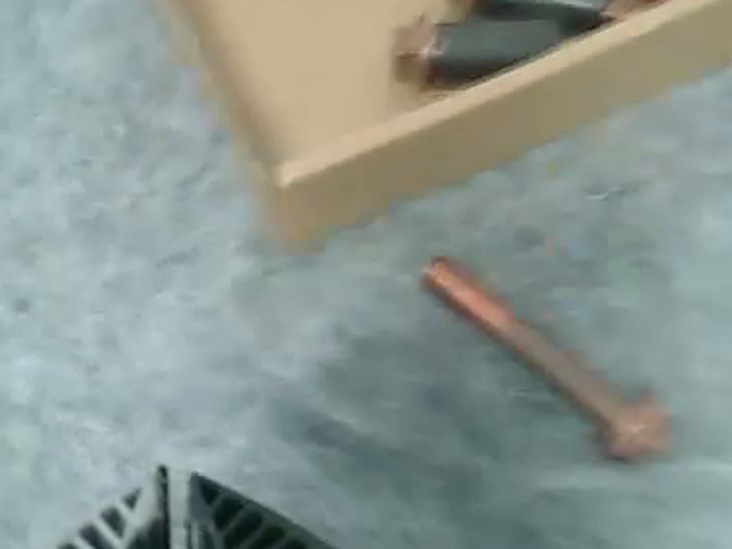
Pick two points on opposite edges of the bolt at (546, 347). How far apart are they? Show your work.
Physical span ~ 6.9 cm
Edges: (456, 262), (659, 454)
Apparent span = sqrt((659 - 456)**2 + (454 - 262)**2) = 279 px
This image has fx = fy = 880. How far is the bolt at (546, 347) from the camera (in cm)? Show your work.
Depth = focal length * physical span / apparent span = 880 * 6.9 / 279 = 21.8 cm
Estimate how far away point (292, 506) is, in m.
0.227
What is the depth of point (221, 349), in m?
0.244
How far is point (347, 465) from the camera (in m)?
0.230
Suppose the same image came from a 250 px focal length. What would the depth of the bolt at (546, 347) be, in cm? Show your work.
Depth = focal length * physical span / apparent span = 250 * 6.9 / 279 = 6.2 cm
